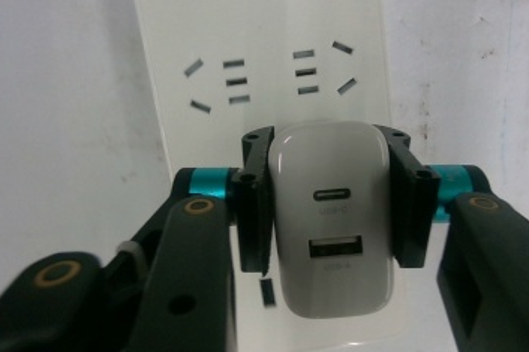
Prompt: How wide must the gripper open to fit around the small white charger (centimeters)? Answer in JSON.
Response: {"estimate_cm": 3.2}

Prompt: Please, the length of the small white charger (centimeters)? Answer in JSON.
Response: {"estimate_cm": 5.8}

